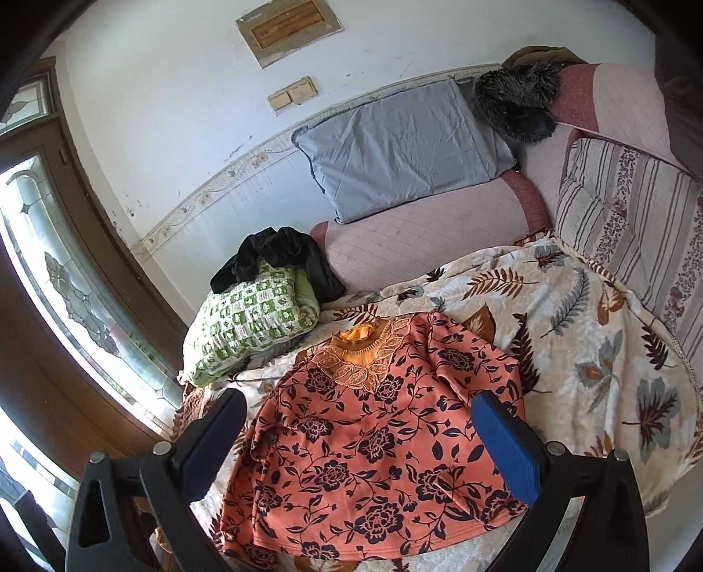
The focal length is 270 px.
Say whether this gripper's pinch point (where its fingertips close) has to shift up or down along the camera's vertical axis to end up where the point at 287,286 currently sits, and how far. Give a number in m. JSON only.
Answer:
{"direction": "up", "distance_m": 0.107}

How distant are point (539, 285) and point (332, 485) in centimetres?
63.8

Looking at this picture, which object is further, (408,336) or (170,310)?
(170,310)

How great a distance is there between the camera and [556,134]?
0.532 metres

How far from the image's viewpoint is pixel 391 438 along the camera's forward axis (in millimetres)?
431

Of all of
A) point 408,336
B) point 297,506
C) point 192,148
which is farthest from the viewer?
point 192,148

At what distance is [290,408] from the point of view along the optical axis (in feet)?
1.846

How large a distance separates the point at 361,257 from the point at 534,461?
2.508ft

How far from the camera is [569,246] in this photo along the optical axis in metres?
0.582

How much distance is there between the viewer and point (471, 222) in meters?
0.713

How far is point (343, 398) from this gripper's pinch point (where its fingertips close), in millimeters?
477

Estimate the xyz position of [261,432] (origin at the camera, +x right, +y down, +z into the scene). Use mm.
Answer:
(-208, 270, 528)

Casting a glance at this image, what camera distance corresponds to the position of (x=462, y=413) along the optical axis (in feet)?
1.320

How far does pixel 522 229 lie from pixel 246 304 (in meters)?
0.856

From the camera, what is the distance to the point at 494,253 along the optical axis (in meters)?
0.704

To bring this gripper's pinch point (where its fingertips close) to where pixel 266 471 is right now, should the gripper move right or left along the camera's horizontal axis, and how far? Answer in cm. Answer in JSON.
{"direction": "left", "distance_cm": 18.4}

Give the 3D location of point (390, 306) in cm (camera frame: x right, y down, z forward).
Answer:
(9.5, -1.0, 75.1)

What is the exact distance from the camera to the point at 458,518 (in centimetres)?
28.9

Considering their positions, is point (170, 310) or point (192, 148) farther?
point (170, 310)

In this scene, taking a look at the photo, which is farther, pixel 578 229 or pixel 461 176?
pixel 461 176

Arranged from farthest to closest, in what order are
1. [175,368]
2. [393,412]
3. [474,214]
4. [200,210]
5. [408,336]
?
1. [175,368]
2. [200,210]
3. [474,214]
4. [408,336]
5. [393,412]

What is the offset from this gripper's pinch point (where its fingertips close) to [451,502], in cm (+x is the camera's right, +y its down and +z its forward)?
(14.4, 25.4, 18.6)

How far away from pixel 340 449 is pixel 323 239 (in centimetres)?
65.7

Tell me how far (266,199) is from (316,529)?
3.447 feet

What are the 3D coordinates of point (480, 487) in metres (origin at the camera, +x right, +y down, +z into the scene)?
(0.182, 0.257, 0.301)

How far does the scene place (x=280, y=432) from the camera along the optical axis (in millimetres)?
547
